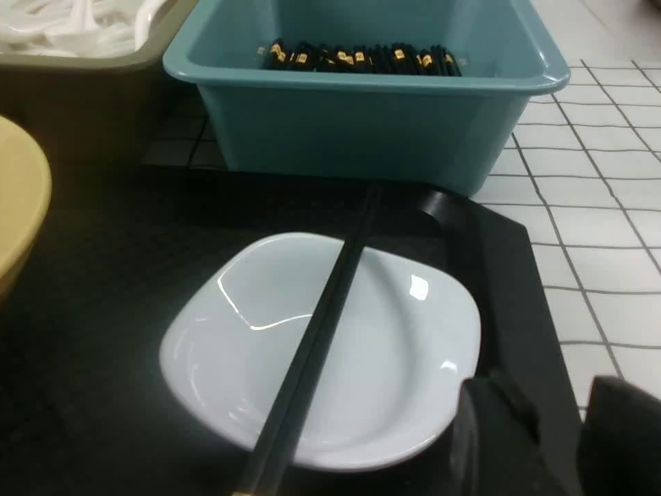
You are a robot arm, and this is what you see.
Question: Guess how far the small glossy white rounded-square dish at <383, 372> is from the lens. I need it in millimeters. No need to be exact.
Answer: 295

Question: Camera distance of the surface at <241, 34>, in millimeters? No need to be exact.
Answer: 511

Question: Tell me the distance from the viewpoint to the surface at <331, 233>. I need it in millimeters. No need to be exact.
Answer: 386

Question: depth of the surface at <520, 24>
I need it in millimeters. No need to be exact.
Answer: 431

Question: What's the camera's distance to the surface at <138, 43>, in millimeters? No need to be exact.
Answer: 453

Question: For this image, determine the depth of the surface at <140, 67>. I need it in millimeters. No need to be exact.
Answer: 365

